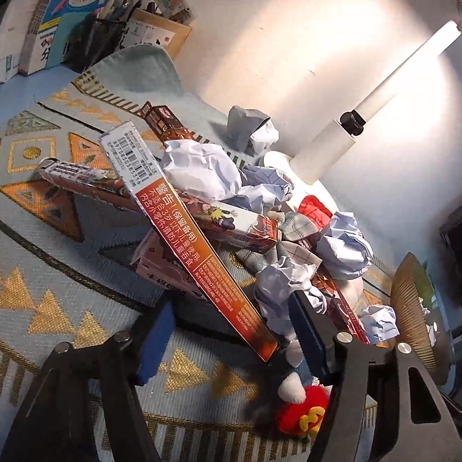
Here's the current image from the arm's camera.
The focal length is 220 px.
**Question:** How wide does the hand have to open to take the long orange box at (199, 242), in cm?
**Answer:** 1.7 centimetres

